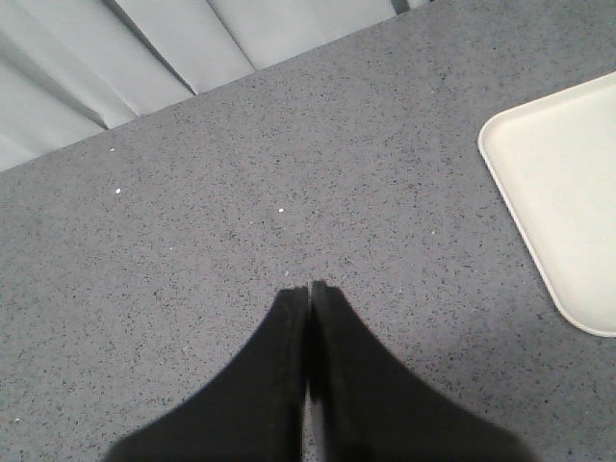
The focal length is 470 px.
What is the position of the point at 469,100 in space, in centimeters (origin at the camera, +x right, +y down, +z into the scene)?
(16.3, -11.1, 48.3)

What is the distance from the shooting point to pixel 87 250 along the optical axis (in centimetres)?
56.1

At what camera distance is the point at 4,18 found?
0.51 metres

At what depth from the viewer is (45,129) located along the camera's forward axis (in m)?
0.65

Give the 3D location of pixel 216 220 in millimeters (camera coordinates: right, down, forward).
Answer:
(-101, 12, 516)

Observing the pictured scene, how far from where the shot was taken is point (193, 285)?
0.48m

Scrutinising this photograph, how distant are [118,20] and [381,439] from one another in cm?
57.0

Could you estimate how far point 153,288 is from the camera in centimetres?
50.0

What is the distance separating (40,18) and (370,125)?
368mm

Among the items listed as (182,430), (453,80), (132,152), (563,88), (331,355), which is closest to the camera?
(182,430)

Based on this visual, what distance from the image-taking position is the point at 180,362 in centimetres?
44.5

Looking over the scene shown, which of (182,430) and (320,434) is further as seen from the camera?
(320,434)

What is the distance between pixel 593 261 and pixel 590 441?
0.13 m

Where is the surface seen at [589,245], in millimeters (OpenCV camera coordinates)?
(220, 28, 373)

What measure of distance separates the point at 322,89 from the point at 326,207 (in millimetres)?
165

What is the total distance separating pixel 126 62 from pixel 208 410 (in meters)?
0.58

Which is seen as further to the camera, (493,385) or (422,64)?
(422,64)

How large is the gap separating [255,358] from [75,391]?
0.47 metres

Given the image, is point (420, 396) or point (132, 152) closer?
point (420, 396)

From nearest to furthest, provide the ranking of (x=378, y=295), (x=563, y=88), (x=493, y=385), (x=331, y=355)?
(x=331, y=355), (x=493, y=385), (x=378, y=295), (x=563, y=88)

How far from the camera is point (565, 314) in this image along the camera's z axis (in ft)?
1.13

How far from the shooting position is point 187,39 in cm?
55.7

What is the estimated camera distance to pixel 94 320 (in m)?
0.51
